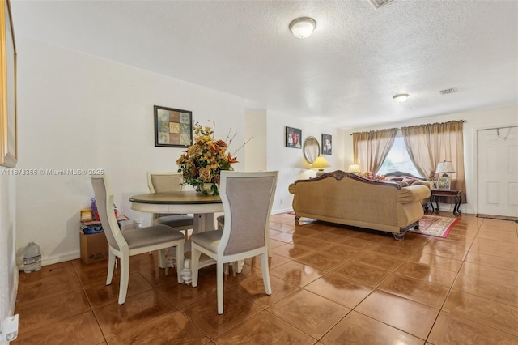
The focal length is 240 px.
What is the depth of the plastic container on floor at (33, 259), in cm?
231.8
